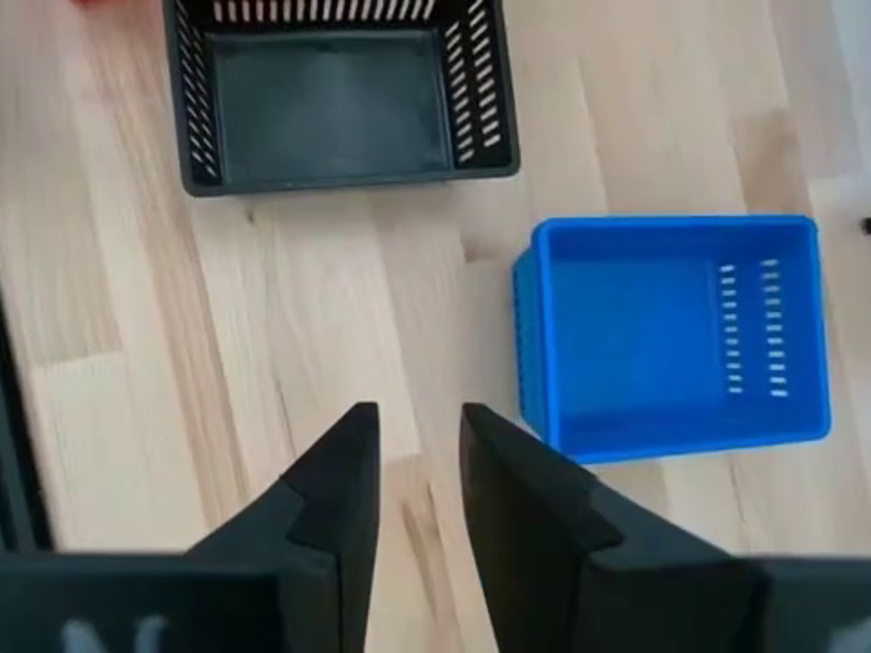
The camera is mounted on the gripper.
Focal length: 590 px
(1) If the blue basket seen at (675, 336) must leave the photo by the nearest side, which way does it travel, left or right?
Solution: right
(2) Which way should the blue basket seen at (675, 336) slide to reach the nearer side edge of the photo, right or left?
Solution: right
